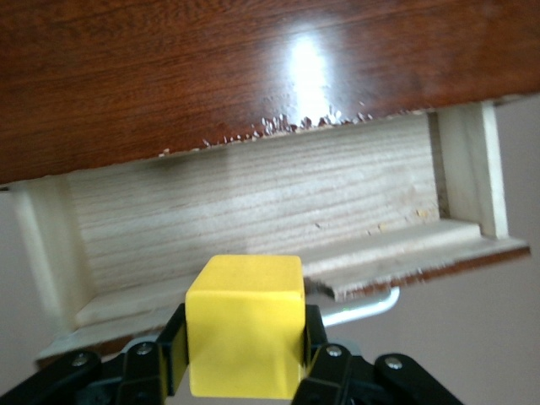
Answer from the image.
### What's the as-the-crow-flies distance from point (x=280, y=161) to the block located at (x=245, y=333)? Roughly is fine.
Approx. 16 cm.

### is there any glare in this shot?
yes, a bright spot up top

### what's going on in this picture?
a black gripper is holding a yellow block in front of an open, empty-looking wooden drawer under a dark reddish-brown wood surface.

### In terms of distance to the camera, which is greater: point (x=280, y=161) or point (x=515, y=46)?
Point (x=280, y=161).

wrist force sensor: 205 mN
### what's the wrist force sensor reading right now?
it's reading 205 mN.

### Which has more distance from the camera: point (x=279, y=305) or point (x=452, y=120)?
Point (x=452, y=120).

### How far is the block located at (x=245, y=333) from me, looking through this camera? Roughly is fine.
Approx. 13 cm.

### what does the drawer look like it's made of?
it looks like it's made of wood.

